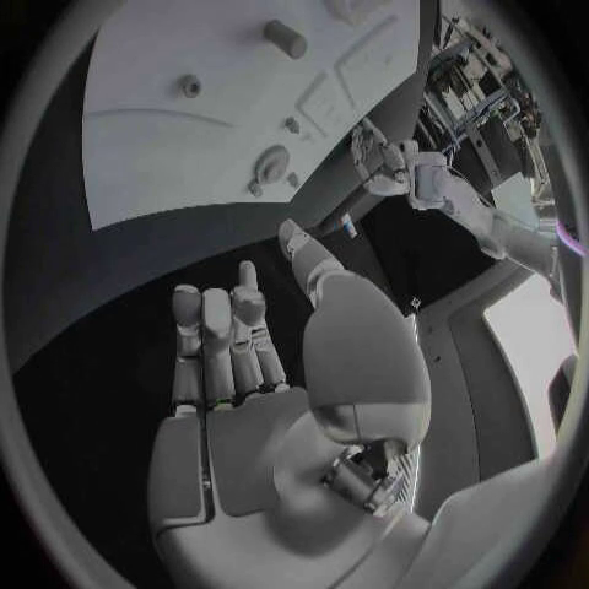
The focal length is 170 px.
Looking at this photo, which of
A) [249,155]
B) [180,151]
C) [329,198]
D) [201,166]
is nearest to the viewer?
[180,151]

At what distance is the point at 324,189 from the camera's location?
47.5 centimetres

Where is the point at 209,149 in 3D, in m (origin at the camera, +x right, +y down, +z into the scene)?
(-0.087, -0.125, 0.140)

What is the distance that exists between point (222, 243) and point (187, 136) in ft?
0.799

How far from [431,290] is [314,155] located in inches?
127.64

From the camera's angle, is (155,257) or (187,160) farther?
(155,257)

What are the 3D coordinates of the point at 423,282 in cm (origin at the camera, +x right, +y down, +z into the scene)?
(243.7, -15.8, 243.0)

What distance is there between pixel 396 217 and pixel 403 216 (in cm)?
12.4

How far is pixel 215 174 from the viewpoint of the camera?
0.177 meters

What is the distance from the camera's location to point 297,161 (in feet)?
0.873

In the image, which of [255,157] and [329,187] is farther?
[329,187]

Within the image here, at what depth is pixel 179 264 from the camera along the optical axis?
0.280m

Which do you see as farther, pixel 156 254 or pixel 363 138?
pixel 363 138

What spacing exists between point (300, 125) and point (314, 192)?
26.5cm

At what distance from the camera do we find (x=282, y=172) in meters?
0.236

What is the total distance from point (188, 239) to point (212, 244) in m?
0.075

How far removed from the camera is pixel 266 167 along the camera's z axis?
0.694ft

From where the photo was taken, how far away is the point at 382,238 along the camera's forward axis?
2.941 meters

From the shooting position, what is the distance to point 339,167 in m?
0.396

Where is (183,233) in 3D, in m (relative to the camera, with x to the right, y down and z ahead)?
(-0.171, -0.077, 0.226)

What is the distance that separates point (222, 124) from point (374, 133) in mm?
299

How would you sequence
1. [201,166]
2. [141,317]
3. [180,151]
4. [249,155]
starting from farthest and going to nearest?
1. [141,317]
2. [249,155]
3. [201,166]
4. [180,151]

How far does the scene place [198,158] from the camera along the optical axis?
0.459 ft
